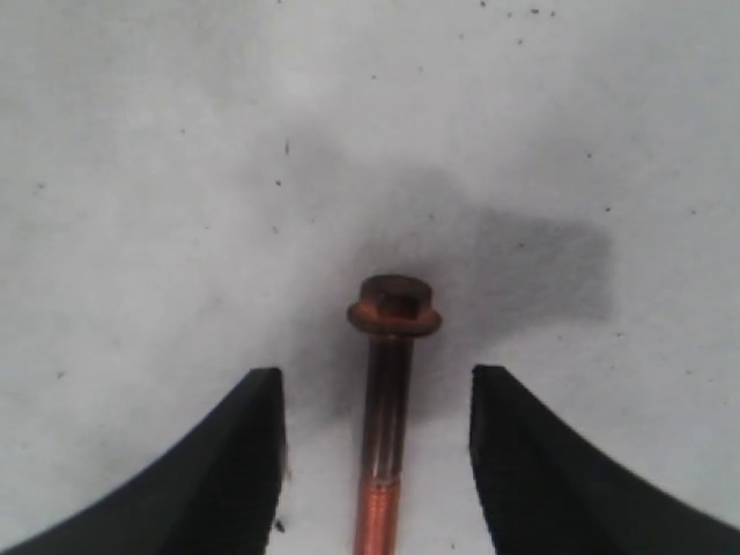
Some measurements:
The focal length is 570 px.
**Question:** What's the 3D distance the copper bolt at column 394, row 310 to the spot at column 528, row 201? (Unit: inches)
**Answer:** 1.9

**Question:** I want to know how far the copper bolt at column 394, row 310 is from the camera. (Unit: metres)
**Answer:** 0.133

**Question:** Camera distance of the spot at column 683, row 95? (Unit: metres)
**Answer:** 0.149

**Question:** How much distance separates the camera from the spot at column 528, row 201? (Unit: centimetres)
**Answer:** 14.9

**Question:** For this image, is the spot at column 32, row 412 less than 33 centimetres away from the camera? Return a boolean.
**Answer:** True

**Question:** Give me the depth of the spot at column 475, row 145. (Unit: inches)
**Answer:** 5.7

